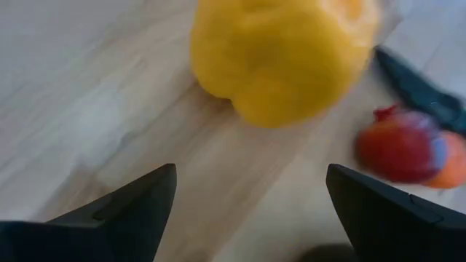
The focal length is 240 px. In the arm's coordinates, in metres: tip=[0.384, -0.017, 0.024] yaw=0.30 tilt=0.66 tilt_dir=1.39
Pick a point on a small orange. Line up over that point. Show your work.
Small orange: at (450, 178)
Going straight down, the gripper lands at: (234, 177)
Error right in the image: about 0.146 m
Error up in the image: about 0.000 m
Image right, in the arm's axes = (cos(yaw), sin(yaw)) = (cos(0.30), sin(0.30)) = (0.955, 0.296)
Image up, in the arm's axes = (-sin(yaw), cos(yaw)) = (-0.296, 0.955)
Move = error right * image right + error up * image up = 0.146 * (0.955, 0.296) + 0.000 * (-0.296, 0.955) = (0.139, 0.043) m
Target = tip + move = (0.384, -0.017) + (0.139, 0.043) = (0.523, 0.026) m
Length of the move = sqrt(0.139^2 + 0.043^2) = 0.145 m
Lined up to begin with (within 0.02 m)? 0.145 >= 0.02, so no
